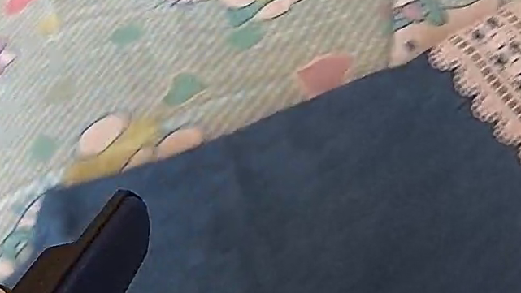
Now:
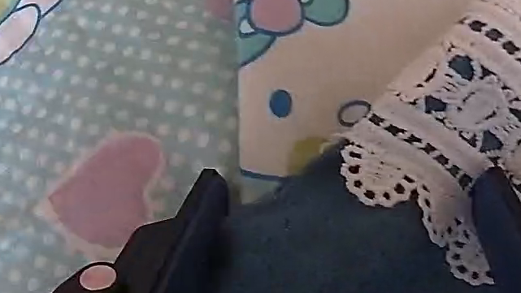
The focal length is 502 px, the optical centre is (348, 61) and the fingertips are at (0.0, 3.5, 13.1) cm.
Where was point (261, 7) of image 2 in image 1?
[405, 11]
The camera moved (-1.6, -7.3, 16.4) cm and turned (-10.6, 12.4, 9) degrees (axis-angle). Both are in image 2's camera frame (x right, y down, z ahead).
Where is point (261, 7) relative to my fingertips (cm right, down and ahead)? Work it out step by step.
Same point in image 1: (405, 11)
Lens distortion: small
With the camera's turn undone = (405, 11) rotated by (10.6, -12.4, -9) degrees = (280, -86)
Shift in y = -86 - 7 = -93 px
Pixels from centre = -86 - 61 = -147 px
Depth = (focal length × move down - pixels from centre × move ahead) / shift = (502 × (-7.3) - (-147) × 16.4) / (-93) = (-3664.6 - (-2410.8)) / (-93) = -1253.8 / (-93) = 13.5 cm
Right of the camera = (x - centre x) × depth / focal length = (261 - 348) × 13.5 / 502 = -2.3 cm
Down from the camera = (y - centre y) × depth / focal length = (7 - 61) × 13.5 / 502 = -1.5 cm
From the fingertips = (right, down, depth) - fingertips = (-2.3, -1.5, 13.5) - (0.0, 3.5, 13.1) = (-2.3, -5.0, 0.4) cm
Between the fingers? no
